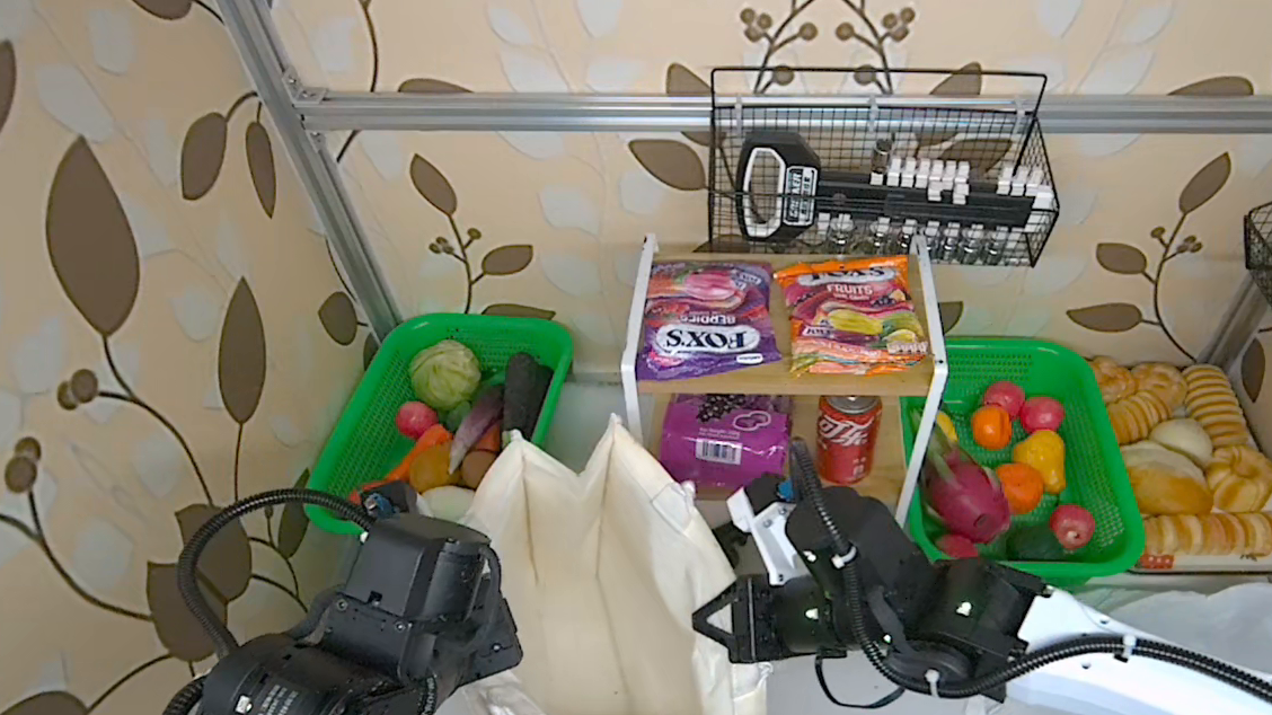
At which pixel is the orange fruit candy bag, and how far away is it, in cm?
(839, 323), 77.0 cm
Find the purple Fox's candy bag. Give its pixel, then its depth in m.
(691, 325), 0.781 m
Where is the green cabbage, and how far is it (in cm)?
(445, 374), 112.2 cm
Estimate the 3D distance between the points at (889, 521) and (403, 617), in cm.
30.0
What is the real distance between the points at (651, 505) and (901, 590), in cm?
26.2
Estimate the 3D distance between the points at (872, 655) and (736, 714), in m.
0.148
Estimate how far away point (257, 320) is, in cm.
90.5
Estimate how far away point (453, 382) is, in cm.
112.5
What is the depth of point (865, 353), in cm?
74.9
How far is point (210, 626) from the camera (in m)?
0.468
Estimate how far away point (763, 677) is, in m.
0.645
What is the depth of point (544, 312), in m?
1.155
